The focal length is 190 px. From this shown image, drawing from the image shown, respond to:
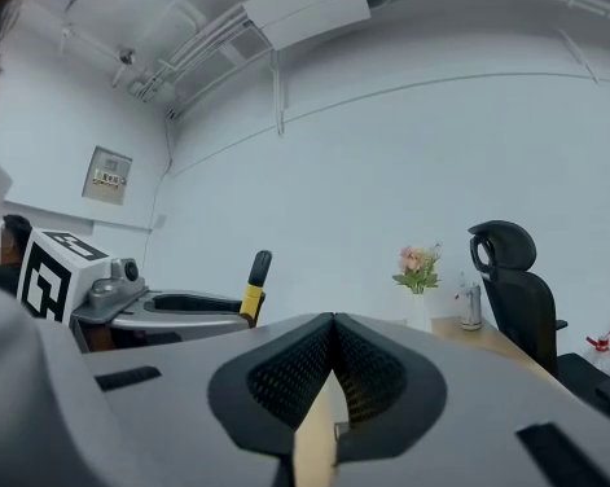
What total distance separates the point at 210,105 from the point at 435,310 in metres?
2.807

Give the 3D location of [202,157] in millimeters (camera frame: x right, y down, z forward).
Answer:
(-1074, -847, 1824)

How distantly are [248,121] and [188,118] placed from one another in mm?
1261

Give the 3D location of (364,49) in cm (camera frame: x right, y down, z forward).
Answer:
(41.7, -153.9, 107.1)

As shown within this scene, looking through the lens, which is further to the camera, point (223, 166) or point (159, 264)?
point (159, 264)

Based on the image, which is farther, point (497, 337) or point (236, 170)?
point (236, 170)

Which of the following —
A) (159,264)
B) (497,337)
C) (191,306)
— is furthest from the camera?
(159,264)

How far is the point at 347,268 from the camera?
3.436 ft

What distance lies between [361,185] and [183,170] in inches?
79.43

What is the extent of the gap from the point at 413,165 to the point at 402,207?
0.832 feet

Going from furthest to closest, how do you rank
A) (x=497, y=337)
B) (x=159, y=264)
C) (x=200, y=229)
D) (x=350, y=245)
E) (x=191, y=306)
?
(x=159, y=264) → (x=200, y=229) → (x=350, y=245) → (x=497, y=337) → (x=191, y=306)

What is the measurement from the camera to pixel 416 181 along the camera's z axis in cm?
88.9

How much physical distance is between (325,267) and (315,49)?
1.912 meters

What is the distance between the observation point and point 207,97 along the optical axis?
6.253 ft

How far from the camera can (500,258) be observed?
1.470 feet

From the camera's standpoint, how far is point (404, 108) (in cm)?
92.0

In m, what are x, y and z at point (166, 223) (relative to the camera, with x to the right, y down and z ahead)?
(-1.593, -0.192, 2.065)

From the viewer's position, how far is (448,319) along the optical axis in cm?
74.5

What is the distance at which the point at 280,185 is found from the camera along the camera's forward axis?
130.6 centimetres

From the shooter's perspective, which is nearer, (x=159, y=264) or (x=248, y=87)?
(x=248, y=87)

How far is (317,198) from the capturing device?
3.810 feet

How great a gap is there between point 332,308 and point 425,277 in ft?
2.203

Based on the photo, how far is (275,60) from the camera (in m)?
1.363
